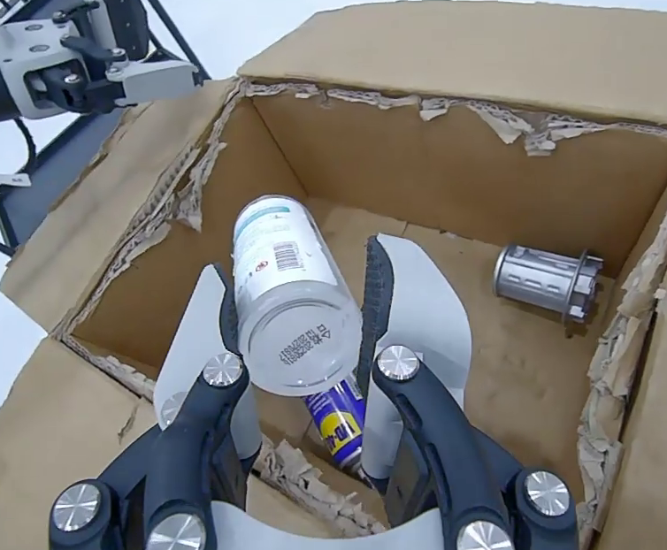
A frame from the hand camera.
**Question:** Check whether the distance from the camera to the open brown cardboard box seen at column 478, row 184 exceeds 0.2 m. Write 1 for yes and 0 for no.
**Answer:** 1

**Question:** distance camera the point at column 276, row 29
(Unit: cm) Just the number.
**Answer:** 189.0

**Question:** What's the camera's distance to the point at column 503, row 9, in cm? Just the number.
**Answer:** 28.2

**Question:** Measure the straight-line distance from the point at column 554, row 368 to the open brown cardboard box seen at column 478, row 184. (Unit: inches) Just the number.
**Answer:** 5.8

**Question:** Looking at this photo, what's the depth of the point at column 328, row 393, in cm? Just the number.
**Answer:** 31.0

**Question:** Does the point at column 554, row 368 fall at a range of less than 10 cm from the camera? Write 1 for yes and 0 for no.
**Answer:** 0

